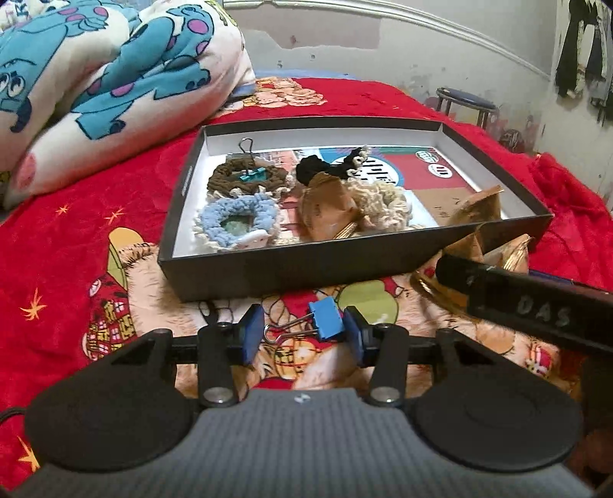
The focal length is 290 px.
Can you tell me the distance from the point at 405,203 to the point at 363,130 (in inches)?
6.55

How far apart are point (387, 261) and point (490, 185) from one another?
0.200 meters

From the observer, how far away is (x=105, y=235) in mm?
216

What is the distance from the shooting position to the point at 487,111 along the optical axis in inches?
38.80

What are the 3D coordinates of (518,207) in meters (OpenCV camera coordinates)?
(0.222, -0.037, 0.231)

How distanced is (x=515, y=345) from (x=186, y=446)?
0.627 feet

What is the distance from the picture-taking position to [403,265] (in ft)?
0.599

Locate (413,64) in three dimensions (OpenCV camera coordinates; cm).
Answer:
(58.6, -94.3, 120.8)

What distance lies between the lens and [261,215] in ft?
0.656

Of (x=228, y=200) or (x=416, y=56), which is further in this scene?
(x=416, y=56)

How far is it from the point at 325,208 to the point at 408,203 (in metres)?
0.072

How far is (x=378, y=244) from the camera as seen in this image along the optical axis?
0.166 meters

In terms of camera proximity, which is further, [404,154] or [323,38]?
[323,38]

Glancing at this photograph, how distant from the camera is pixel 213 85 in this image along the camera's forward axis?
0.368 m

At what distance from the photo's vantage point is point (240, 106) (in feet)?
1.600

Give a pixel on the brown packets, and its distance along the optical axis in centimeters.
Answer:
(475, 245), 15.3 centimeters

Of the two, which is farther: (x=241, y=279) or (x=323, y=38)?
(x=323, y=38)

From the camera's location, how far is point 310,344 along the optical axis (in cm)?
15.5
